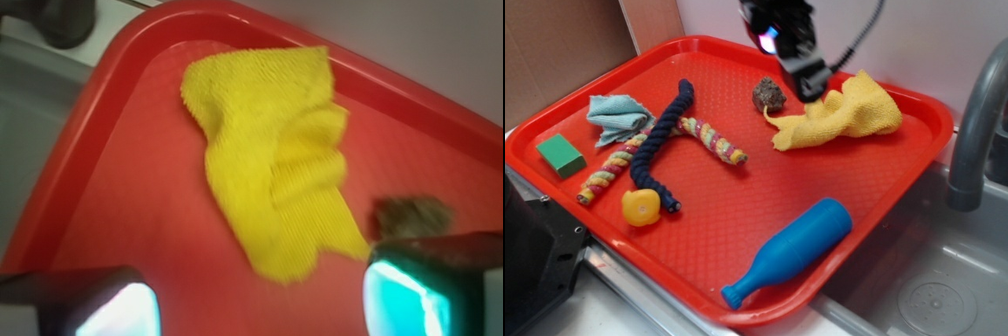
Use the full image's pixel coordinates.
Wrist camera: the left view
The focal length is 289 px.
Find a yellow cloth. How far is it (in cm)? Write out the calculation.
Location: (274, 156)
Endpoints: (247, 50), (313, 267)
Size in pixels = √((313 - 247)² + (267 - 50)²) = 227 px
Actual size ≈ 11.2 cm
Distance from the camera = focal length × actual size / size in pixels = 289 × 11.2 / 227 = 14.3 cm
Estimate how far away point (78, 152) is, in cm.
13.6
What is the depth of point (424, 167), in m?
0.167
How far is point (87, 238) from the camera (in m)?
0.143
